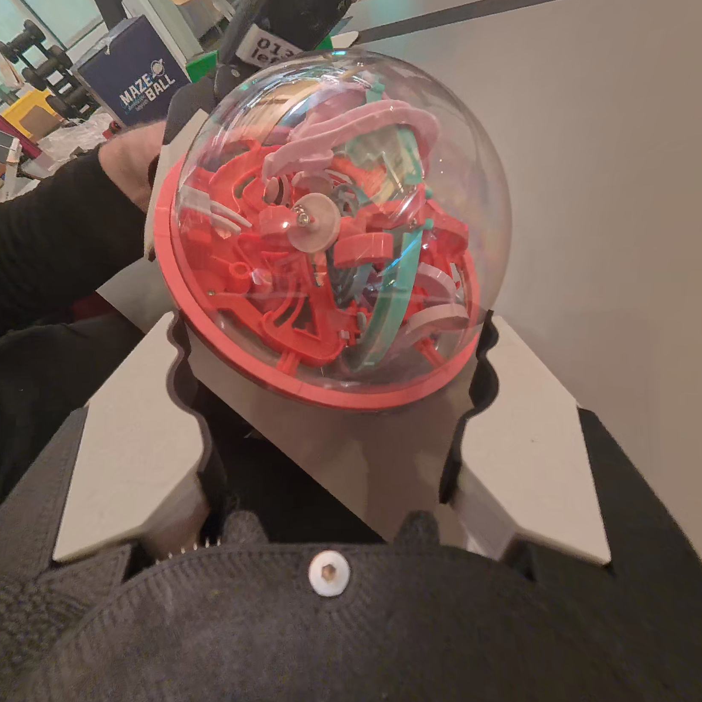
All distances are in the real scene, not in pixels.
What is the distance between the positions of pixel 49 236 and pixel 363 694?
0.383m

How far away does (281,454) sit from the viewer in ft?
0.783

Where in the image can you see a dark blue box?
(133, 70)

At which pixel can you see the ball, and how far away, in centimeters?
(336, 216), 11.3 centimeters

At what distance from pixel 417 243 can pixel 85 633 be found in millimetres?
115

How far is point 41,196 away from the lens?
270 mm

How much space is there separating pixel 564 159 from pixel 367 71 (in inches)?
8.77

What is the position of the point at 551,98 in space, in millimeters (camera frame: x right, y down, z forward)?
(179, -228, 309)

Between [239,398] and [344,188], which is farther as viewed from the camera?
[239,398]

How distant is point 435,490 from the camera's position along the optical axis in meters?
0.191

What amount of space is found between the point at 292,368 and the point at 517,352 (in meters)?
0.071

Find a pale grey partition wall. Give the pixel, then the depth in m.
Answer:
[610,171], 0.248 m

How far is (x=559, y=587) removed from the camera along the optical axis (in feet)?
0.181

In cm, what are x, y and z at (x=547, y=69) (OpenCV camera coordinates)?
(18.9, -27.5, 33.2)

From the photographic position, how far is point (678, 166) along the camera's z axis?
231 mm

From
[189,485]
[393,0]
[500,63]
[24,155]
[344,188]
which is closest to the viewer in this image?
[189,485]

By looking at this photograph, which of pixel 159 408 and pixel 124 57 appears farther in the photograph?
pixel 124 57

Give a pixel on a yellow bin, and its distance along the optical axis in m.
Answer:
(29, 106), 1.482 m

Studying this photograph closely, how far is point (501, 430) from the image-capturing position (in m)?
0.080

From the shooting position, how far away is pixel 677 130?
24.4 centimetres

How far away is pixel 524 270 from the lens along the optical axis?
23.5cm
